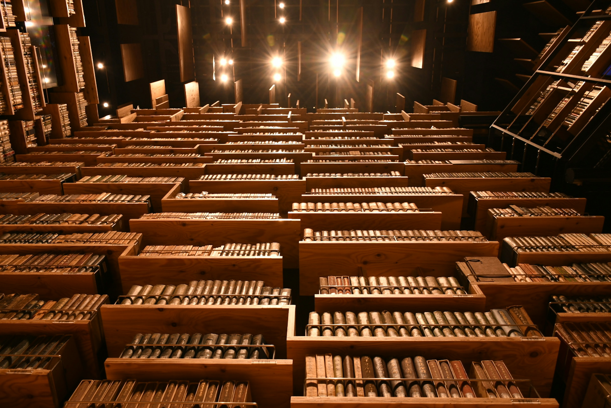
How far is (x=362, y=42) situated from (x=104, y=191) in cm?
941

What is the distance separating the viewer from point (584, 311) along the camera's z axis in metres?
2.77

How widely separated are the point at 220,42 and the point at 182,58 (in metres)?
1.68

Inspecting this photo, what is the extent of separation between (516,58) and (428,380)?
30.2 feet

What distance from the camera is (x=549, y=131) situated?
606 centimetres

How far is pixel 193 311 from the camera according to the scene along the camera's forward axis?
269 cm

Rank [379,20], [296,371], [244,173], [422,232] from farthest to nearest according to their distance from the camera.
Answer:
[379,20] → [244,173] → [422,232] → [296,371]

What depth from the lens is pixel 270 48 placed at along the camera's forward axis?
12062mm

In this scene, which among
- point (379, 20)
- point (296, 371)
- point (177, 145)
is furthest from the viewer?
point (379, 20)

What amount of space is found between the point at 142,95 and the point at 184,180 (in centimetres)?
824

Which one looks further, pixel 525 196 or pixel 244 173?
pixel 244 173

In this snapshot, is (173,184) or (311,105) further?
(311,105)

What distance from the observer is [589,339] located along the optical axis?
8.20 feet

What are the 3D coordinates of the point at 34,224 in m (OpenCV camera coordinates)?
(-2.70, 0.20, 3.97)

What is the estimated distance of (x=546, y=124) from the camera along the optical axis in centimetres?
591

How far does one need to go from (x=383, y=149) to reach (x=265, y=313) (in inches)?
157

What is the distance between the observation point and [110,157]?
18.3 feet

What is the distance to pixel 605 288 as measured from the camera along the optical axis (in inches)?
114

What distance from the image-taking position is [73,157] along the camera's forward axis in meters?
5.86

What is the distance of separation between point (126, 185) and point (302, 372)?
3.37 meters

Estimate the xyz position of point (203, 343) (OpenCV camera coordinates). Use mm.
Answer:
(-641, 873, 2502)

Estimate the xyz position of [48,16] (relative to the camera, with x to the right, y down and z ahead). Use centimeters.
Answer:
(-474, -345, 736)
